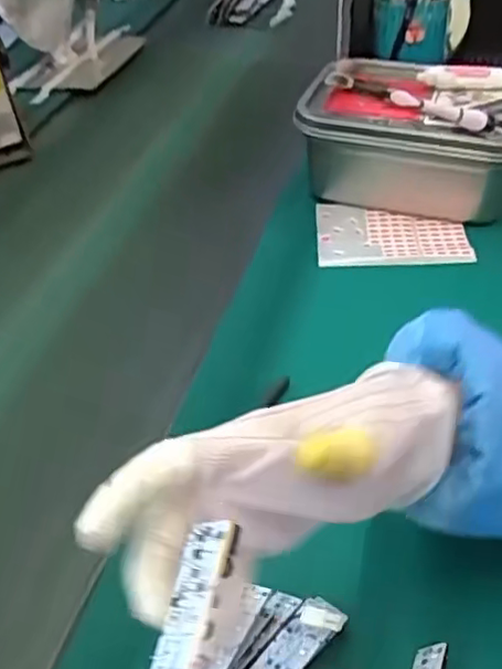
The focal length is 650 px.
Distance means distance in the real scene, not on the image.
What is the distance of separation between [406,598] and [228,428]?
0.202 meters

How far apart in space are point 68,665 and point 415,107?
61.8 cm

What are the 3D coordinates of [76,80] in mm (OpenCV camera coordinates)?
(-254, -353, 1085)

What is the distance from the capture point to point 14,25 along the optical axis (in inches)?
43.94

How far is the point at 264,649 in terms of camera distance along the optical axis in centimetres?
34.8

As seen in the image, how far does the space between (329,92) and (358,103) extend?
36 millimetres

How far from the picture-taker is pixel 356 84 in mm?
770

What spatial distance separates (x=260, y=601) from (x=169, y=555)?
135 mm

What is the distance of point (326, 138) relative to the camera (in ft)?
2.320

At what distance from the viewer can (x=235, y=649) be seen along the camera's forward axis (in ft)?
1.103

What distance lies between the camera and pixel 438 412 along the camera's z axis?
280 millimetres

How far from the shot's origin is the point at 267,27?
1.308 meters

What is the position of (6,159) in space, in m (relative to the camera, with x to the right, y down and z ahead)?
(-0.319, -0.212, 0.944)

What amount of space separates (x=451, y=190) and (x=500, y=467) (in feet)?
1.527

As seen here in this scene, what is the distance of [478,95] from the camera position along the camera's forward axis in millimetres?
755

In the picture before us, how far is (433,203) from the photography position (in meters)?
0.733

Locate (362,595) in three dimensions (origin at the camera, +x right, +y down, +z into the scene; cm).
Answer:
(7.0, 16.3, 38.0)
